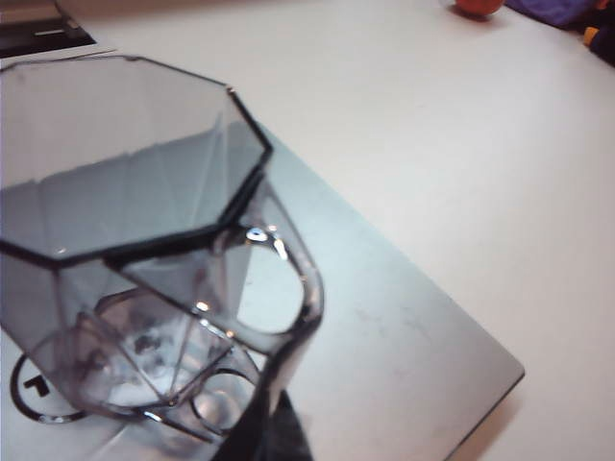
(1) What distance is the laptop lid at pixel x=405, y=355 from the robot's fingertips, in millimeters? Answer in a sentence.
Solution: Distance from the claw tips to the laptop lid at pixel x=405, y=355 is estimated at 117mm.
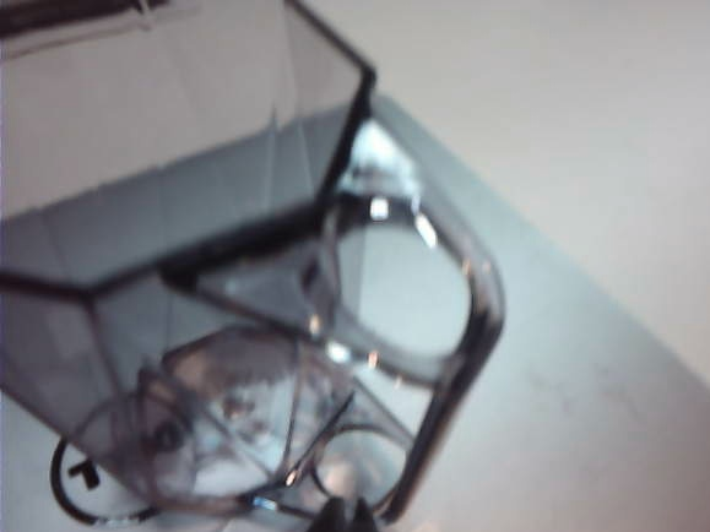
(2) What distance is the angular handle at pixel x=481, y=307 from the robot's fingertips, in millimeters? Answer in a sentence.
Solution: Distance from the claw tips to the angular handle at pixel x=481, y=307 is estimated at 114mm.
